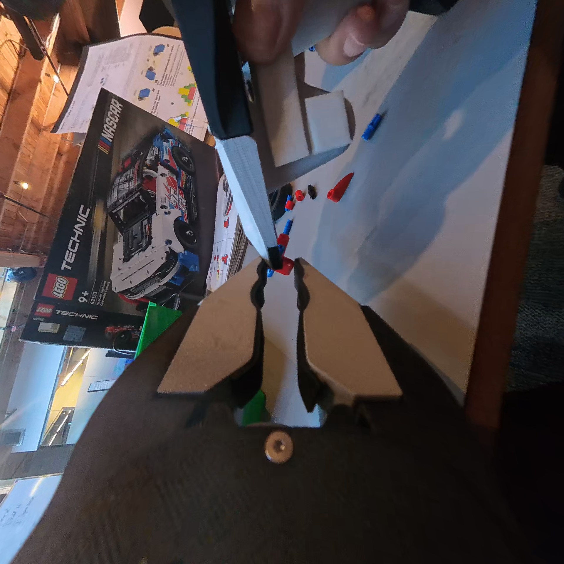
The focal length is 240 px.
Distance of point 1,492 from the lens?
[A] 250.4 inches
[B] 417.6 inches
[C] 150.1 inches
[C]

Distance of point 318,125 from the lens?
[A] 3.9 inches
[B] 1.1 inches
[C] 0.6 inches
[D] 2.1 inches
[A]

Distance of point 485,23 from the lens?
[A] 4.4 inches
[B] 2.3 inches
[A]

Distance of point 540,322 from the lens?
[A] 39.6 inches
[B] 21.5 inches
[B]

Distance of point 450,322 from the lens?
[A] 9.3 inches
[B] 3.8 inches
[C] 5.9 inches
[B]

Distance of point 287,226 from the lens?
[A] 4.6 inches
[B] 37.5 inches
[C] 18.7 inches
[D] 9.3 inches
[D]

